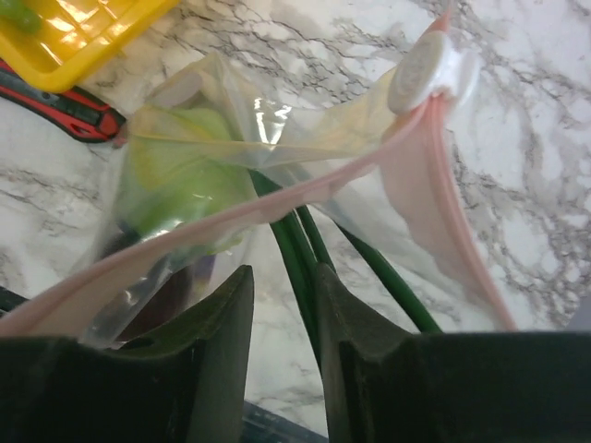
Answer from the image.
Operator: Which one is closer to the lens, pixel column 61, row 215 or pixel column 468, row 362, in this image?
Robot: Pixel column 468, row 362
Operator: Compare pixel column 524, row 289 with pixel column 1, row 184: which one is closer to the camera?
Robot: Pixel column 1, row 184
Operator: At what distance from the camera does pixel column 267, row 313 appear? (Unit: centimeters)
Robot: 38.5 cm
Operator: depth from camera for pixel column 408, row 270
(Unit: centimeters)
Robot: 41.6 cm
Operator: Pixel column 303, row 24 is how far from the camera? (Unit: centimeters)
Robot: 34.0 cm
